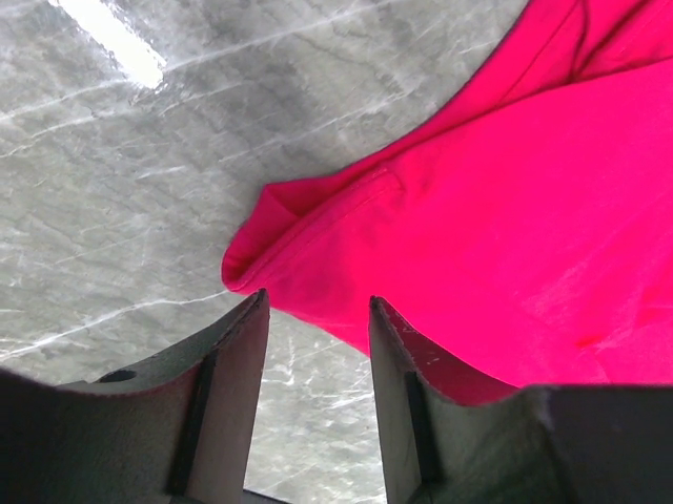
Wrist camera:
Please tell me the depth of the spot at pixel <663, 297> as seen from the camera. No need to be exact.
approx. 0.28 m
Can you tell how far the spot at pixel <94, 237> is from the camera? No need to be exact.
approx. 0.18 m
I want to know how far the spot at pixel <415, 65> is from the camera. No need to be exact.
approx. 0.16 m
Give me the range from the camera to the spot at pixel <436, 389>. No need to be exact.
approx. 0.07 m
Can you tell how far the spot at pixel <204, 139> is from the camera? No need to be exact.
approx. 0.16 m
For this image, determine the depth of the spot at pixel <424, 180>. No need to be exact.
approx. 0.18 m
How much distance lies between the spot at pixel <204, 139> and the spot at pixel <415, 65>, point to point? No need to be exact.
approx. 0.09 m
Quick check: how far is the spot at pixel <436, 389> from the spot at pixel <663, 297>? No need to be exact.
approx. 0.30 m
